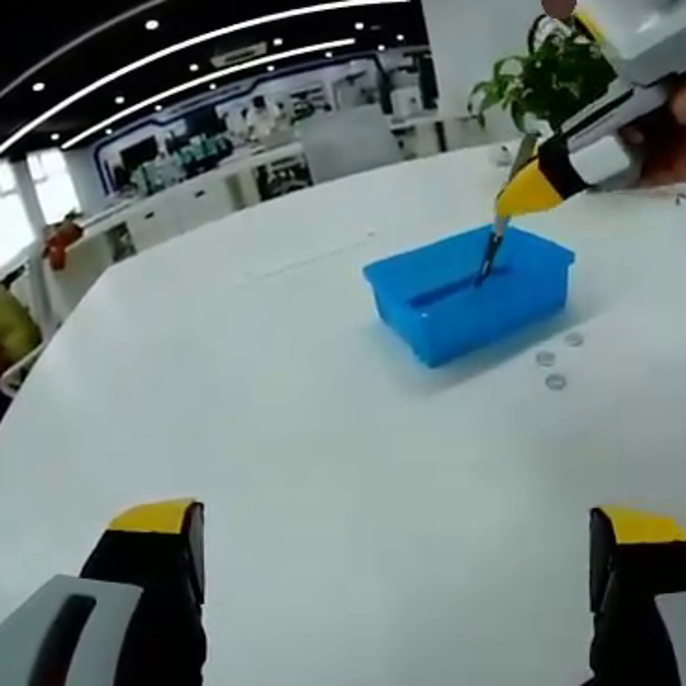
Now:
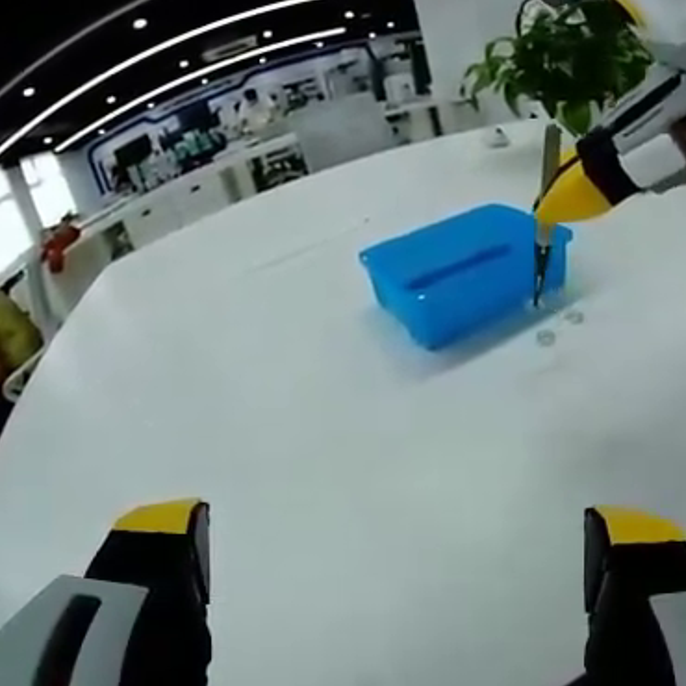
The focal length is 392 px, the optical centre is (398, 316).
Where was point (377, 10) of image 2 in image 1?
[387, 22]
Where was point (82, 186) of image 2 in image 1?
[87, 184]
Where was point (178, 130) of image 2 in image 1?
[185, 134]
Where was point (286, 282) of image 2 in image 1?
[288, 293]
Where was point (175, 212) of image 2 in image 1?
[178, 216]
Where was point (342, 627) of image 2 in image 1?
[335, 637]
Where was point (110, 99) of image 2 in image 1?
[118, 99]
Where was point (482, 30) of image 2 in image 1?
[493, 47]
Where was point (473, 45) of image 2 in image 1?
[483, 62]
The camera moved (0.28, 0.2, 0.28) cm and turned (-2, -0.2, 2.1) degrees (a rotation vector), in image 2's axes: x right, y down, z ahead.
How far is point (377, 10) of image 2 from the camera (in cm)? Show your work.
Same point in image 1: (387, 22)
Lens distortion: too large to triangulate
Estimated depth ≈ 383.8 cm
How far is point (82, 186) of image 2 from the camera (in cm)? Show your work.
Same point in image 1: (87, 184)
Lens distortion: too large to triangulate
Estimated depth ≈ 381.4 cm
